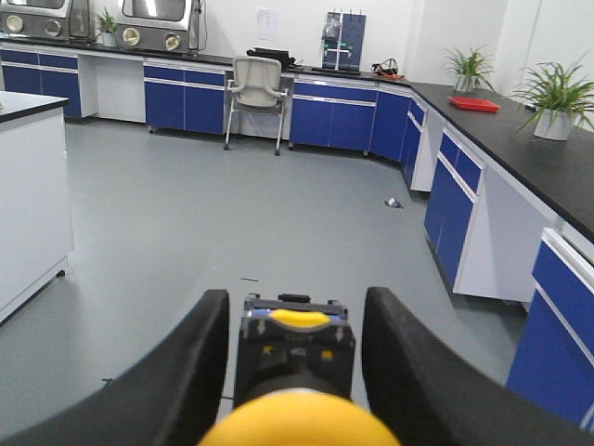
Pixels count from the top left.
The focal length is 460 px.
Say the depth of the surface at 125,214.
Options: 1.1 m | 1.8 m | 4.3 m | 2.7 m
2.7 m
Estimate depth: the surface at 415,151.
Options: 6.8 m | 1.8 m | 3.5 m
3.5 m
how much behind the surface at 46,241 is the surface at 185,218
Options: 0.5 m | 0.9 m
0.9 m
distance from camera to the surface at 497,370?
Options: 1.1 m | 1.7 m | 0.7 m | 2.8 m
1.7 m
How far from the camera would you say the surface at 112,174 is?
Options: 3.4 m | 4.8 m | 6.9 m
3.4 m
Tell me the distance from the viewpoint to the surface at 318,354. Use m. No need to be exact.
0.1 m
